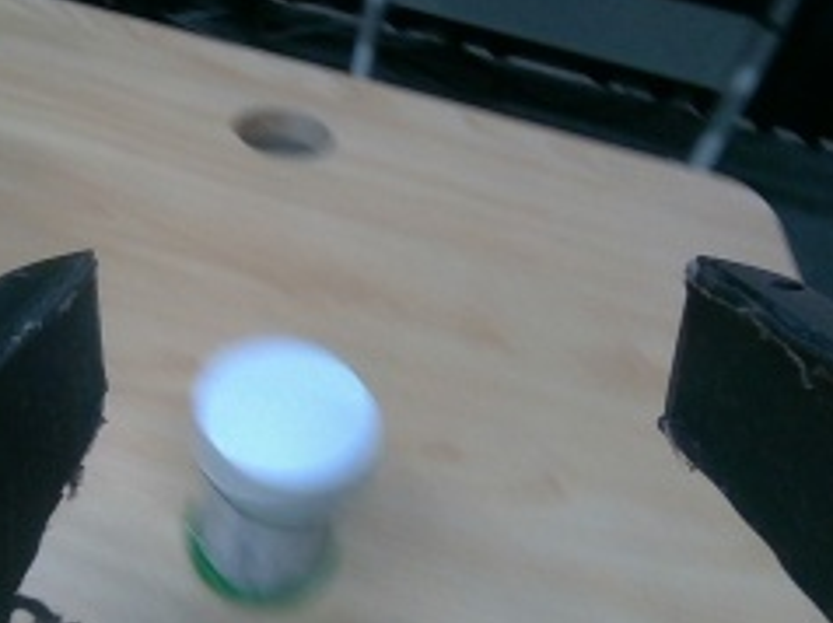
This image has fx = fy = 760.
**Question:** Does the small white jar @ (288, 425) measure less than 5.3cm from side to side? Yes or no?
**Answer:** Yes

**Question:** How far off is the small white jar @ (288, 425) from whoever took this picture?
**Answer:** Around 16.6cm

